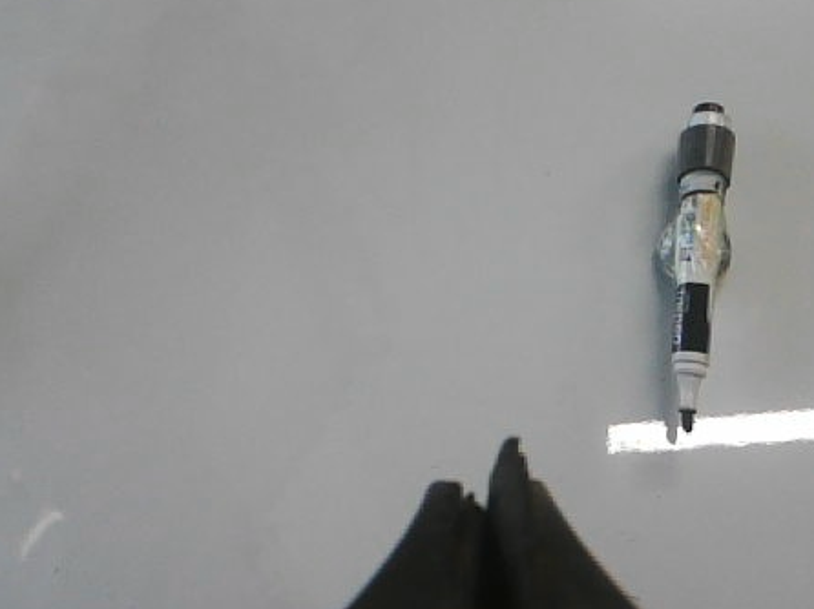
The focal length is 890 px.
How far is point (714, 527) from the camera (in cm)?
35.7
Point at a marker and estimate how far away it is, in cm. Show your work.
Position in the image: (694, 243)
Endpoints: (685, 429), (701, 105)
Size in pixels = sqrt((701 - 685)**2 + (429 - 105)**2) = 324 px
Real size ~ 13.5 cm
Distance from the camera = focal length * real size / size in pixels = 890 * 13.5 / 324 = 37.1 cm
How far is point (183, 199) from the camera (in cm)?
40.5
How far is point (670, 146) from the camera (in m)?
0.392
